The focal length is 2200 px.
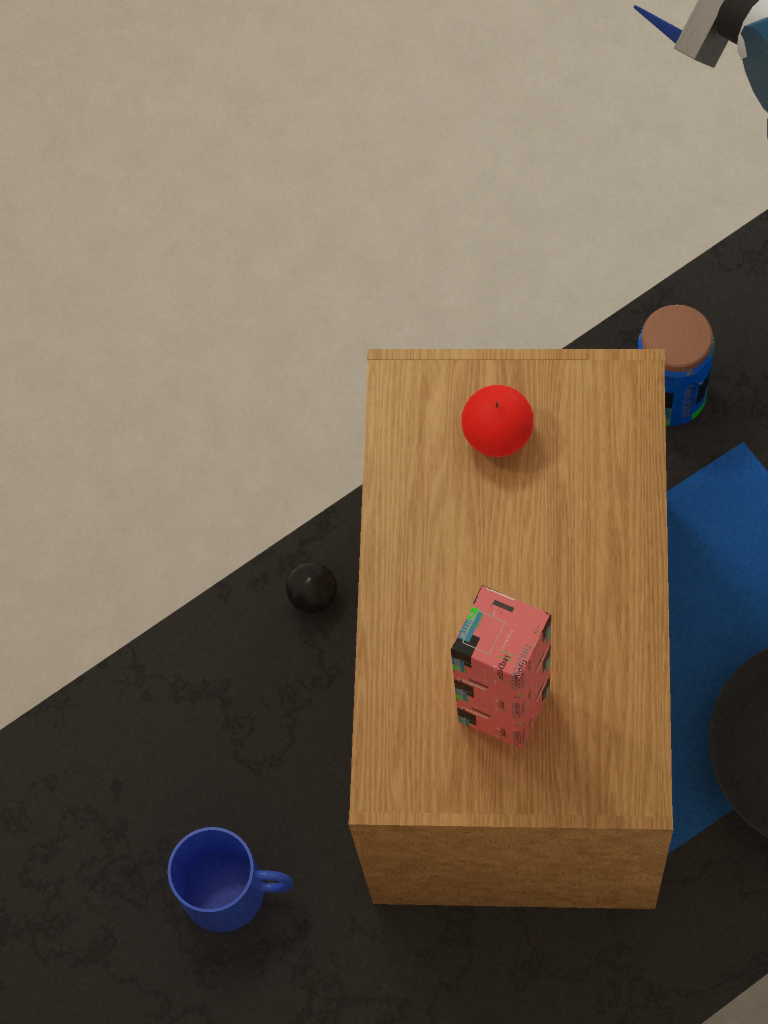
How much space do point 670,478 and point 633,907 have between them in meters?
0.49

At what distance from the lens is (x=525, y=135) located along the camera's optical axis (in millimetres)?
3646

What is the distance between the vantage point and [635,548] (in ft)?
6.90

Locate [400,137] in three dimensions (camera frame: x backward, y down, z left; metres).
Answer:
(-3.660, -0.623, -0.027)

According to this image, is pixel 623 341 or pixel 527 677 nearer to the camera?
pixel 527 677

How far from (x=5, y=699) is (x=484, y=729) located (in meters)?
1.45

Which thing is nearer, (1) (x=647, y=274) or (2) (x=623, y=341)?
(2) (x=623, y=341)

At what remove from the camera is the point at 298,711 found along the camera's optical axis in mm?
2409

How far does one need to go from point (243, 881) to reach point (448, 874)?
0.26 metres

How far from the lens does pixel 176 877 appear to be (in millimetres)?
2288

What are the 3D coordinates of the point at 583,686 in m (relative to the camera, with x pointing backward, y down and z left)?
(-2.054, 0.163, -0.186)

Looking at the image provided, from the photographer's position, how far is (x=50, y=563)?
3404 millimetres

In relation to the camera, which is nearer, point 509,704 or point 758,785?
point 509,704

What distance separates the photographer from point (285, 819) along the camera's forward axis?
2.36 m

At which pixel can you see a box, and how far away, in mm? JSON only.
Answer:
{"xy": [502, 666], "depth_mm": 1849}

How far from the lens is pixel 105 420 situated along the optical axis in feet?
11.46

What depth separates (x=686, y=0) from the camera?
3.73 metres

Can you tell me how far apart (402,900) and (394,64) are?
1.83m
